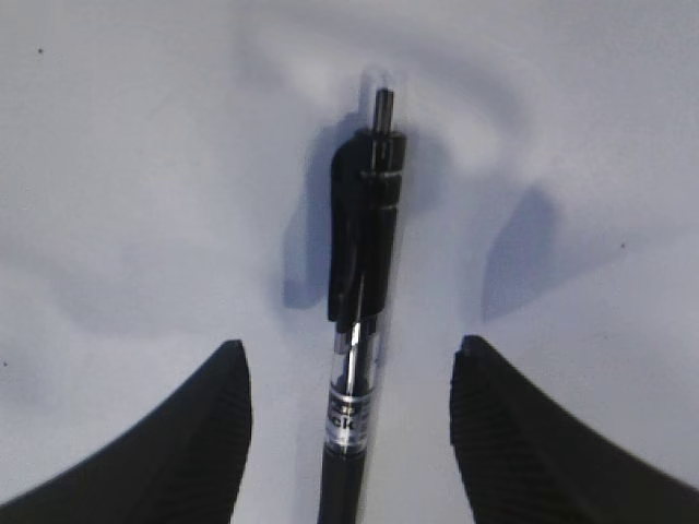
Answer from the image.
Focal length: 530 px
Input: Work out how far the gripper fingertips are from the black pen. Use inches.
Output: 1.7 inches
